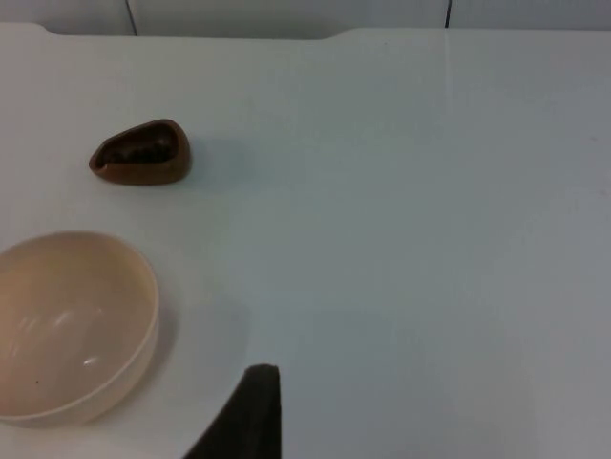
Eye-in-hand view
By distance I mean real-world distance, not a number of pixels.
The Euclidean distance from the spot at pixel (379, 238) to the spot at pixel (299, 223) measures 73 millimeters.
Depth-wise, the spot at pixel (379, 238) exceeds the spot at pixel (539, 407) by 105 millimeters.
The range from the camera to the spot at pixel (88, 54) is 718 millimeters.
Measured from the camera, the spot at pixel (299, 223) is 524 millimeters away.
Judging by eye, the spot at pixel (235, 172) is 572 millimeters from the camera.
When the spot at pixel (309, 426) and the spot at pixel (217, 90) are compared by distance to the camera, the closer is the spot at pixel (309, 426).
